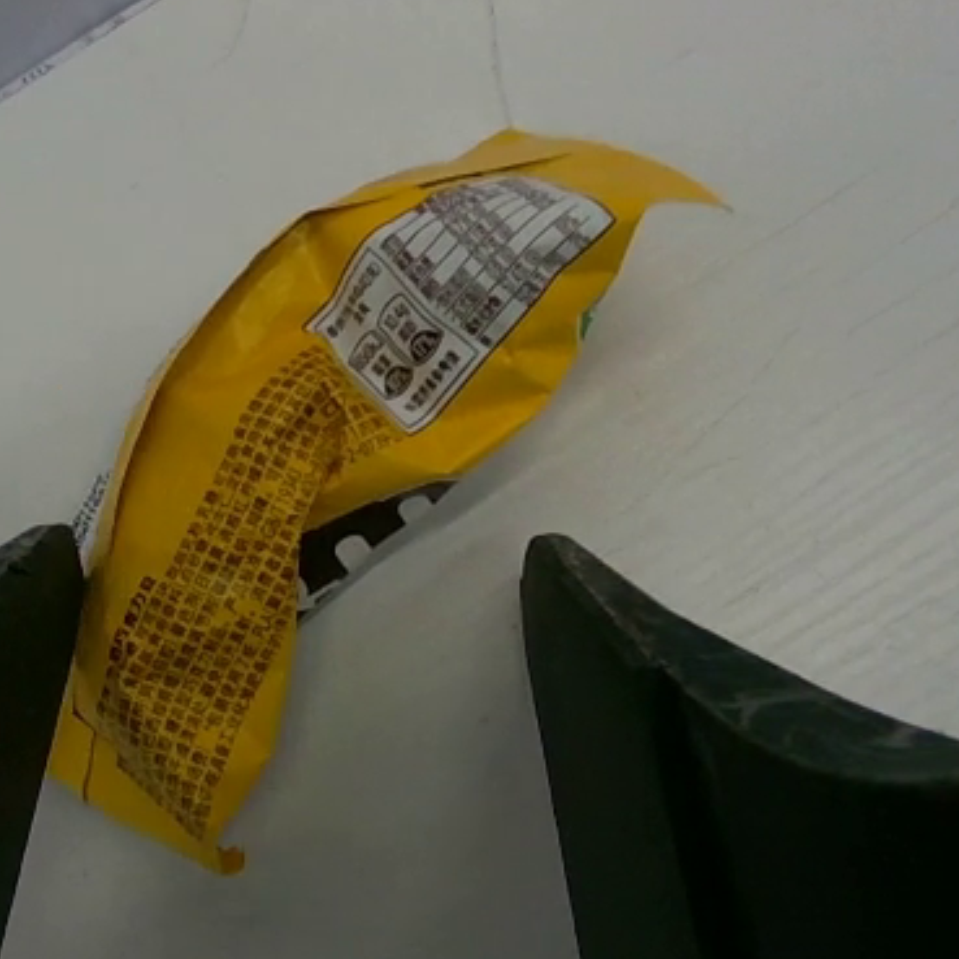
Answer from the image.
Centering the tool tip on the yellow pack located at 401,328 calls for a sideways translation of 0.6 inches right.
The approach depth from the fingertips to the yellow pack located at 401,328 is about 0.8 inches.
